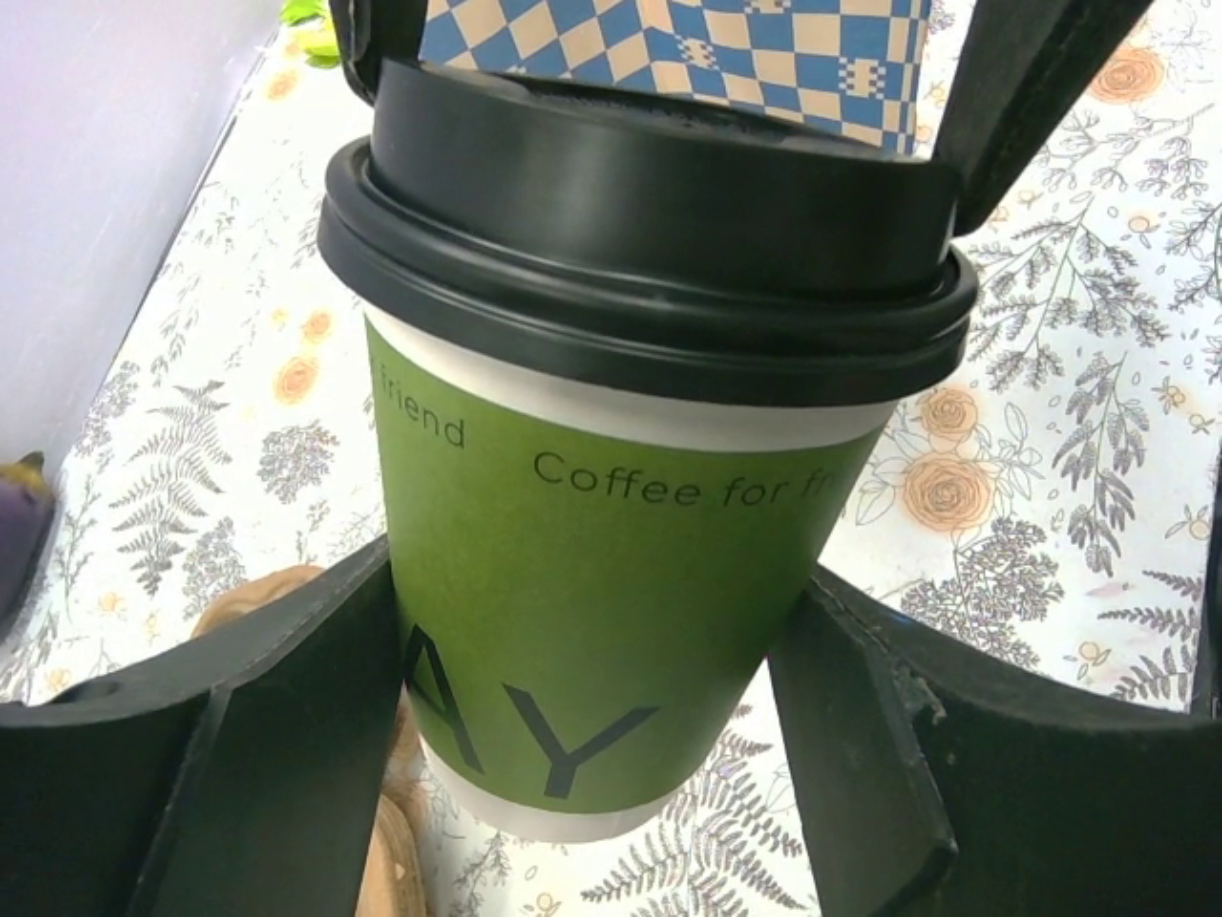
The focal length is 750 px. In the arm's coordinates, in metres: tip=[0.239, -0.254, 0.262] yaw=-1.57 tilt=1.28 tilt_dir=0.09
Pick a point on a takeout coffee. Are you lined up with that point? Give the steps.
Takeout coffee: at (594, 633)
Where the gripper would land if lowered vertically: (589, 555)
Offset right in the image: about 0.014 m
Offset up in the image: about -0.022 m
Image right, in the arm's axes = (cos(yaw), sin(yaw)) = (cos(-1.57), sin(-1.57)) = (0.001, -1.000)
Image up, in the arm's axes = (-sin(yaw), cos(yaw)) = (1.000, 0.001)
Move = offset right * image right + offset up * image up = 0.014 * (0.001, -1.000) + (-0.022) * (1.000, 0.001) = (-0.022, -0.014) m
Goal = tip + move = (0.239, -0.254) + (-0.022, -0.014) = (0.217, -0.268) m
Distance to move = sqrt((-0.022)^2 + (-0.014)^2) = 0.026 m
Lined up (within 0.02 m)? 0.026 >= 0.02, so no
